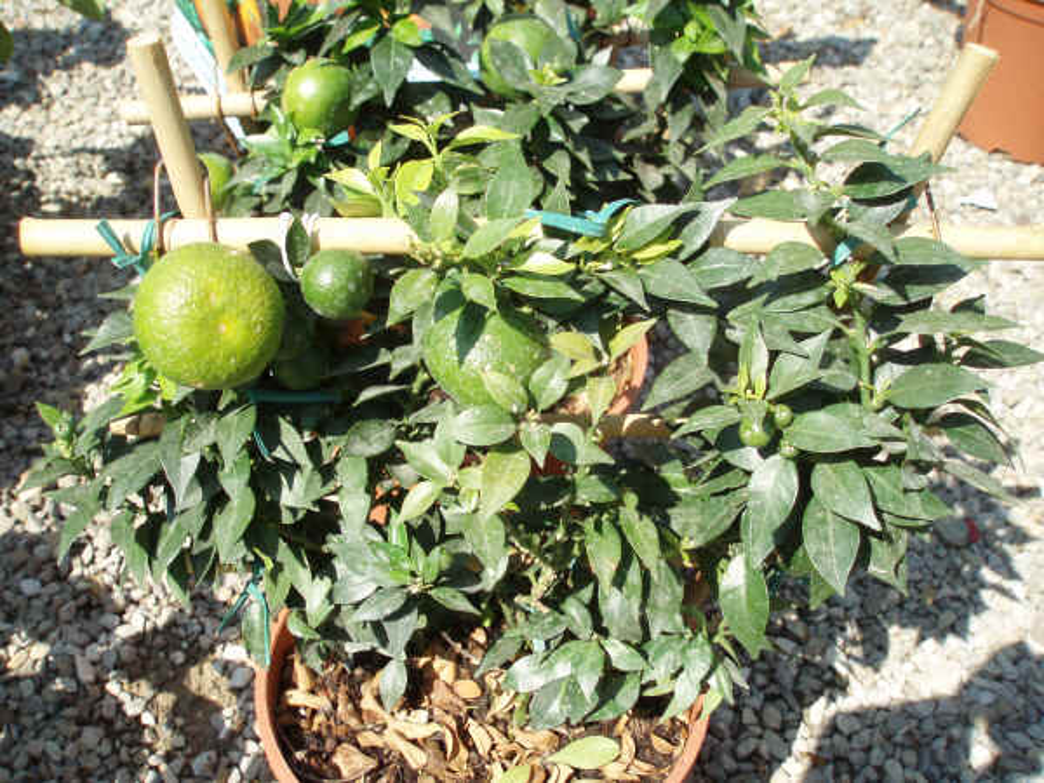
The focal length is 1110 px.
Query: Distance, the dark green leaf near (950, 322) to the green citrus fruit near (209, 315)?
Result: Approx. 32.0 centimeters
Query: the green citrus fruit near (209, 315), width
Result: Approx. 6.2 centimeters
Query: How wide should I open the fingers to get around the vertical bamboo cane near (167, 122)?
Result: Approx. 1.4 centimeters
